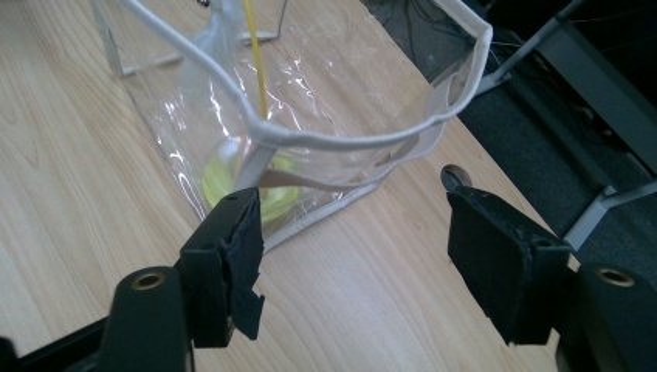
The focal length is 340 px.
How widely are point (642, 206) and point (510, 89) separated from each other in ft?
2.68

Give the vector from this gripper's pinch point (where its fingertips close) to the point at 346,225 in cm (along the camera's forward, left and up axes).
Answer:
(25.2, -1.2, -3.3)

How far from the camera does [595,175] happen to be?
1.56 m

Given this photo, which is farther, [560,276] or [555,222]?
[555,222]

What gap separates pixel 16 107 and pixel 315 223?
299 mm

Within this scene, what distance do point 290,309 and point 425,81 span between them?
1.233 feet

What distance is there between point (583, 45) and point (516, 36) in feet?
1.82

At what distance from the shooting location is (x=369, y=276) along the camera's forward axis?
13.76 inches

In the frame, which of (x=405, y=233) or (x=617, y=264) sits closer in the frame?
(x=405, y=233)

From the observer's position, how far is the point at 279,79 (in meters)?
0.41

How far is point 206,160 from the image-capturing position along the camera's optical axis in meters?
0.34

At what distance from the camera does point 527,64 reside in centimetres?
176.5

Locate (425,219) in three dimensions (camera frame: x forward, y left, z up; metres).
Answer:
(0.401, -0.117, -0.038)

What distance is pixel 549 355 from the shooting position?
1.241 feet

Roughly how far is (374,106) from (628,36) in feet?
4.58

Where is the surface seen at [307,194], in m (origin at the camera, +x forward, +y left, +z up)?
(0.348, 0.020, -0.008)

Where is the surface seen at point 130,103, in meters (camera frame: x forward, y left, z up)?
(0.342, 0.201, 0.086)

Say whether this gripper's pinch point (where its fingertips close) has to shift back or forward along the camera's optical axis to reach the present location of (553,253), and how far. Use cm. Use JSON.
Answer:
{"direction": "back", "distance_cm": 4.7}

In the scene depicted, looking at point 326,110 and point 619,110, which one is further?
point 619,110

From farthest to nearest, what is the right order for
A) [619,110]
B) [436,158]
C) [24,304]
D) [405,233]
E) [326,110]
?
[619,110], [436,158], [326,110], [405,233], [24,304]

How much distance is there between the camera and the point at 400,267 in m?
0.36

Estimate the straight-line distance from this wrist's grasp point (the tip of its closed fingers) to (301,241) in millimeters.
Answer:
237

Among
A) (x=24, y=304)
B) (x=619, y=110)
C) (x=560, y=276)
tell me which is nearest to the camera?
(x=560, y=276)

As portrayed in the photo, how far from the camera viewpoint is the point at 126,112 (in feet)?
1.11

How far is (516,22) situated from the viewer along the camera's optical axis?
175.2 cm

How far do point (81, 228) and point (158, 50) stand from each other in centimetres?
21.1

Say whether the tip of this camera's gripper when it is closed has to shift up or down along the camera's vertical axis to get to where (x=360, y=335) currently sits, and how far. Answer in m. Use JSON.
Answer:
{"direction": "down", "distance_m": 0.135}
